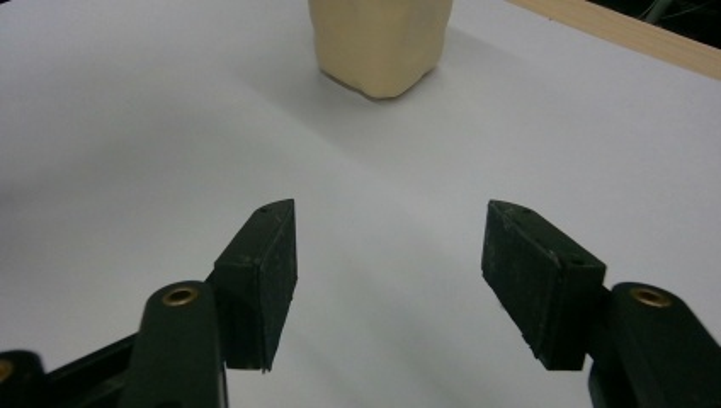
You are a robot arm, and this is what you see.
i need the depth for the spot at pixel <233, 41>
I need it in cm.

The distance between the lens and the spot at pixel <233, 41> is 33.0 cm.

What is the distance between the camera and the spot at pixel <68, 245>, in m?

The spot at pixel <68, 245> lies at roughly 0.215 m from the camera.

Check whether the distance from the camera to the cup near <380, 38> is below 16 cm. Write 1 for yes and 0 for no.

0

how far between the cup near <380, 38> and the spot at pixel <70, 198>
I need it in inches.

The Euclidean distance from the cup near <380, 38> to the spot at pixel <70, 198> measures 8.7 in.

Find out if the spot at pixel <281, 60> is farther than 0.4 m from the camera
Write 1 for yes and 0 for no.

0

